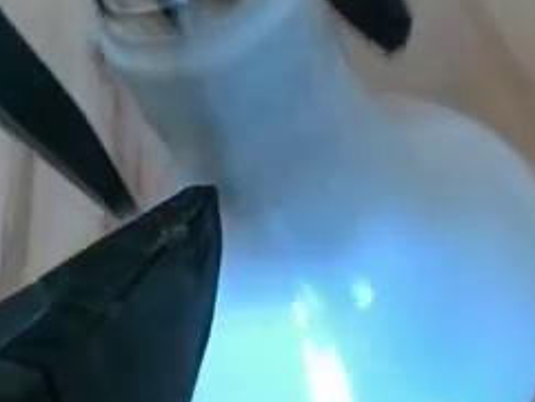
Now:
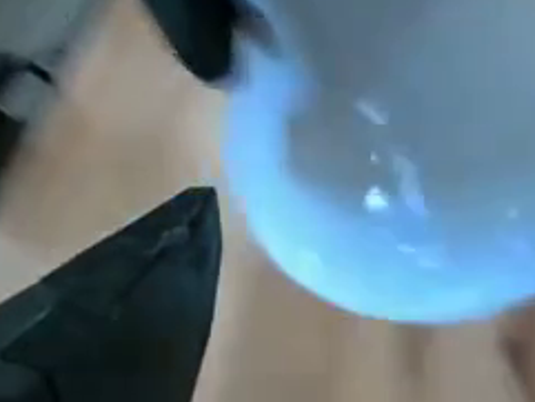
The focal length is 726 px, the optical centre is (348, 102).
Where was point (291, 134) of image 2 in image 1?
moved
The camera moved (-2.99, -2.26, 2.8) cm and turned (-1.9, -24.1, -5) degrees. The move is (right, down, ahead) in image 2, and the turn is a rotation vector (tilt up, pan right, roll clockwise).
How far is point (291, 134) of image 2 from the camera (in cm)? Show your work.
In image 1: it moved, so can't triangulate
Depth ≈ 12.7 cm
